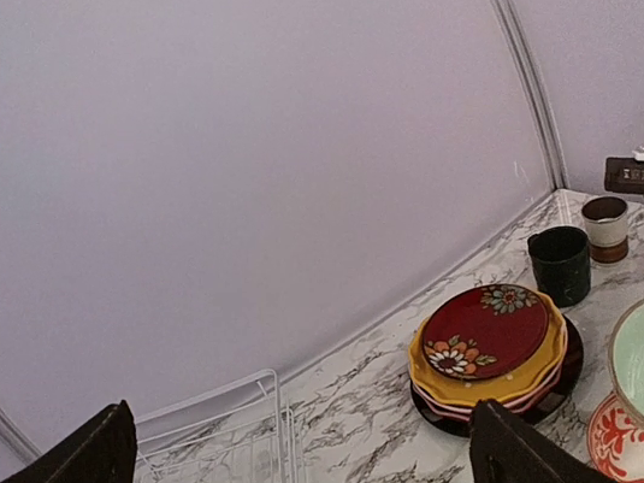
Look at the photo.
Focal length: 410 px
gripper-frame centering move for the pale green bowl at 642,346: right 25.3 centimetres / down 8.7 centimetres
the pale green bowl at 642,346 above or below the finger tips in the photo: above
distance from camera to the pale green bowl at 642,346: 21.5 centimetres
